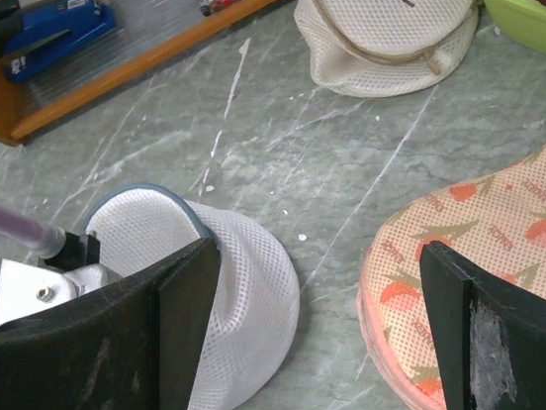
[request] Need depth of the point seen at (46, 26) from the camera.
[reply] From the lens, the point seen at (46, 26) is about 524 mm away.
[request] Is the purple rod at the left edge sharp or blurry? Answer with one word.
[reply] Blurry
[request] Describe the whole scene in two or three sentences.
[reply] A gripper with two black jaws is held over a grey marbled surface with pale veins. Mesh fabric items lie around it, including white ones and one with an orange fruit-like print. A wooden-edged tray or frame with a blue object is in the upper left, and part of a green object shows in the upper right corner.
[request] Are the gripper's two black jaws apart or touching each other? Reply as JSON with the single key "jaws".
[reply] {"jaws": "apart"}
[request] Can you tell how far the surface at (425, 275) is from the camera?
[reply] The surface at (425, 275) has a depth from the camera of 138 mm.
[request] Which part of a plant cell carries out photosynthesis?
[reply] The chloroplast
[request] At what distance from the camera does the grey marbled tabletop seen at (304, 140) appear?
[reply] The depth of the grey marbled tabletop seen at (304, 140) is 416 mm.
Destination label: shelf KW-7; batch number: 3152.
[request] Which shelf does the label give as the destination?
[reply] The label gives shelf KW-7 as the destination.
